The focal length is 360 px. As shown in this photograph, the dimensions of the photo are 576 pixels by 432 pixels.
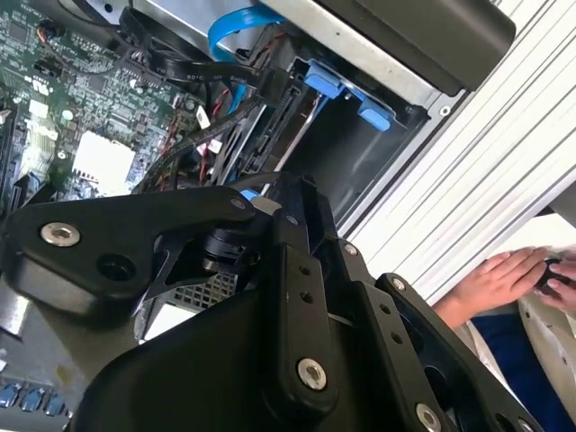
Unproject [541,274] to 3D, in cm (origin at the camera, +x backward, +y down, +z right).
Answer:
(-58.8, 10.1, 42.5)

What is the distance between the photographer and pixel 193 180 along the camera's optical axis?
0.935 feet

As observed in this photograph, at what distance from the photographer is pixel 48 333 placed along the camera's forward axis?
6.5 centimetres

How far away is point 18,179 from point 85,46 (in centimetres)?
14.8

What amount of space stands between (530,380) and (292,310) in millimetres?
814

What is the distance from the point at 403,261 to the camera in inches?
17.61

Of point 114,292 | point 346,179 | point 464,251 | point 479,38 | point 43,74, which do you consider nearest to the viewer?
point 114,292

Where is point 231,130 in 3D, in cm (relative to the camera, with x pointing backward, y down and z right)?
(-25.1, -5.9, -3.9)

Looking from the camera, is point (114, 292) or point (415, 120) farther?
point (415, 120)

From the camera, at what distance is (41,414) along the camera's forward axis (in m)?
0.34

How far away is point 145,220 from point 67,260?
0.072 feet

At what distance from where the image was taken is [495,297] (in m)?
0.60

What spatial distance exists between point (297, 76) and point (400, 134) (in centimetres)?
6.1

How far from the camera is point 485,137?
1.162 feet

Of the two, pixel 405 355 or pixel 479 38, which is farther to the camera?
pixel 479 38

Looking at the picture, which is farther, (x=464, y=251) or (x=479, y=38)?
(x=464, y=251)

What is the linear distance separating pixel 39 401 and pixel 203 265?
35.9 centimetres

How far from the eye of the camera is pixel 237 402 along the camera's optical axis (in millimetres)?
63

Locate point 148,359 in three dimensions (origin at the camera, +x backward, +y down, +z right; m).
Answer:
(-0.062, 0.025, -0.024)

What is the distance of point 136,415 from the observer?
0.05 meters

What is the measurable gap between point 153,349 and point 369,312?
0.05 metres

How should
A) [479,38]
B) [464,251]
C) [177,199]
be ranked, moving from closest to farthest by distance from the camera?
1. [177,199]
2. [479,38]
3. [464,251]

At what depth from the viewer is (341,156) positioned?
0.808ft
